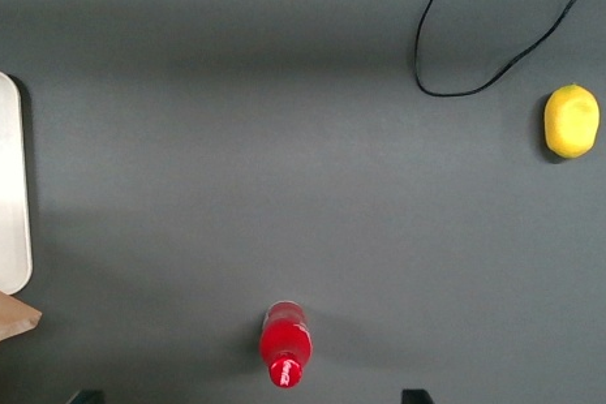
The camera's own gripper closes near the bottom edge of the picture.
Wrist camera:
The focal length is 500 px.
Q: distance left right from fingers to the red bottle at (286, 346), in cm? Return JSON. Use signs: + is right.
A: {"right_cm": 1.3}
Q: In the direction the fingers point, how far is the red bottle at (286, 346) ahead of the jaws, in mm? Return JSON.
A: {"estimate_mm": 295}
